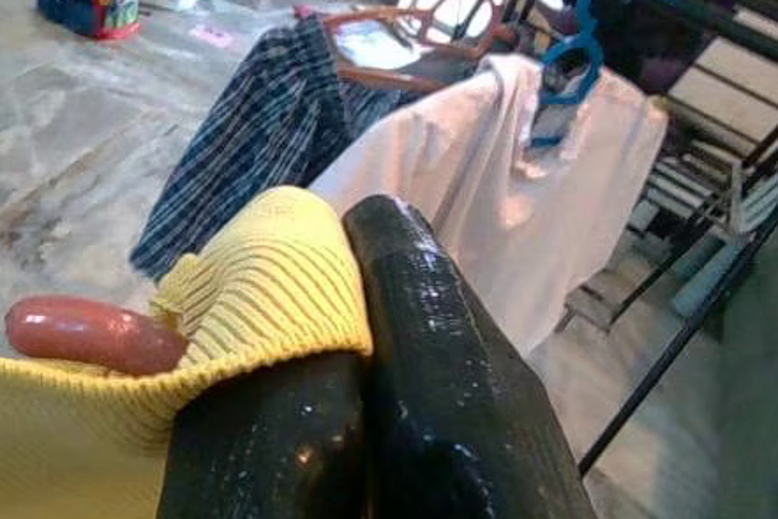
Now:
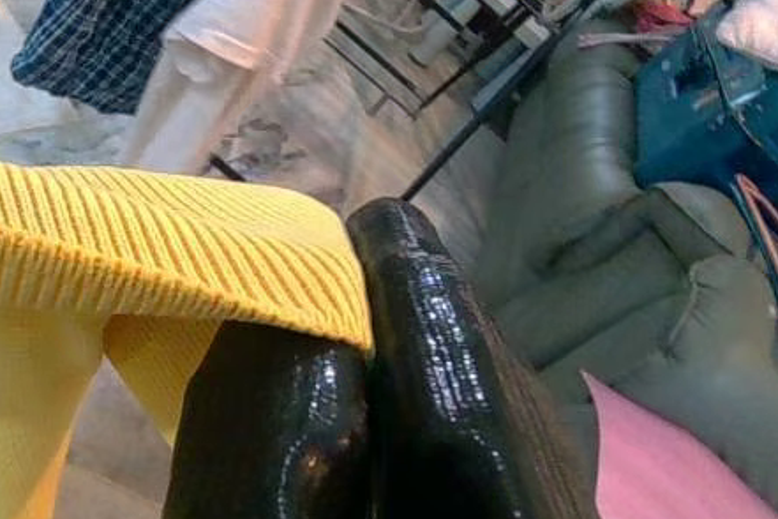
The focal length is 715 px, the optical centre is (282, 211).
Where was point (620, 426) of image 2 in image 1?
out of view
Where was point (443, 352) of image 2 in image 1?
on the gripper
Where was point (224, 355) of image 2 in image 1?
on the gripper
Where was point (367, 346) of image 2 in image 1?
on the gripper
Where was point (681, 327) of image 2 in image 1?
out of view
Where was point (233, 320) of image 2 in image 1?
on the gripper
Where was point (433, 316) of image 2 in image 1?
on the gripper
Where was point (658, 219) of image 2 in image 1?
out of view
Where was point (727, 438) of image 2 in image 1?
out of view
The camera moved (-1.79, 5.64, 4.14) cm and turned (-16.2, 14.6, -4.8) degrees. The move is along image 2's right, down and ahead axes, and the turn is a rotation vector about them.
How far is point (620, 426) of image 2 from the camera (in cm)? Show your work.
Match in image 1: out of view, so can't triangulate
Depth by eye ~ 75.8 cm
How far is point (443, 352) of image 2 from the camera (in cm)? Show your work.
Match in image 1: it moves with the camera, so can't triangulate
Depth by eye ~ 6.1 cm
